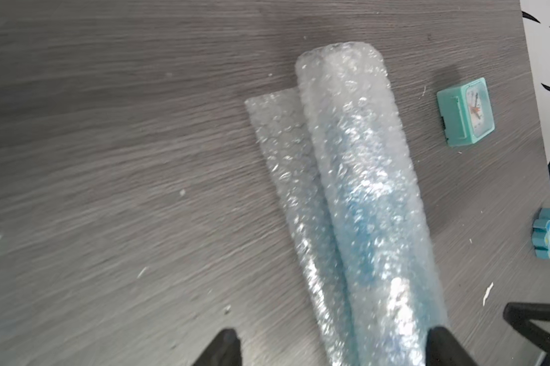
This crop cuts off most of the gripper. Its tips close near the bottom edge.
> The bubble wrap at 346,187 sits on which side of the fingers, left or right?
Right.
> Along the approach vector, what's the offset from the TCP to the bubble wrap at 346,187? No need to be exact.
118 mm.
